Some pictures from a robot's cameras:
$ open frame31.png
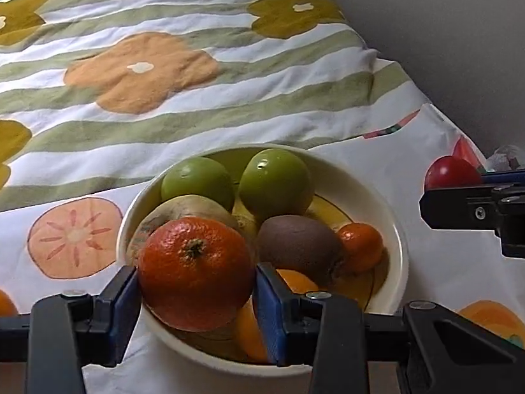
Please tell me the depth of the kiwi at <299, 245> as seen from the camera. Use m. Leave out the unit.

0.299

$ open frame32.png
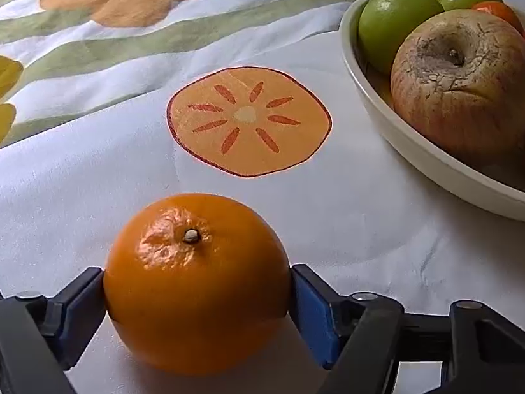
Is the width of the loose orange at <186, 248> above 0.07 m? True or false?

false

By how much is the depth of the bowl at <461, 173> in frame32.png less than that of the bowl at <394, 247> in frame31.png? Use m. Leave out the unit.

0.140

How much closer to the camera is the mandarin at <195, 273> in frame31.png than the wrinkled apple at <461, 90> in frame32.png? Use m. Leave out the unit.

0.031

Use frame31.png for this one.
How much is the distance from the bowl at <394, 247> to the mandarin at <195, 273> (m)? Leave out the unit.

0.226

